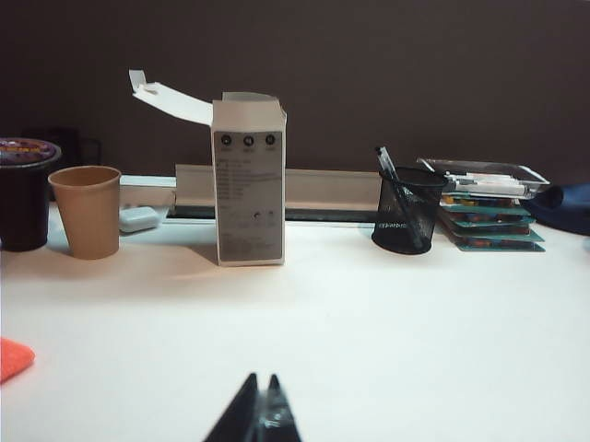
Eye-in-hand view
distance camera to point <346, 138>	722 mm
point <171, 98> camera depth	477 mm
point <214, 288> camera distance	454 mm
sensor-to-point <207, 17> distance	626 mm
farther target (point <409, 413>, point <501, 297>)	Point <501, 297>
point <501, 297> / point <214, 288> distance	322 mm
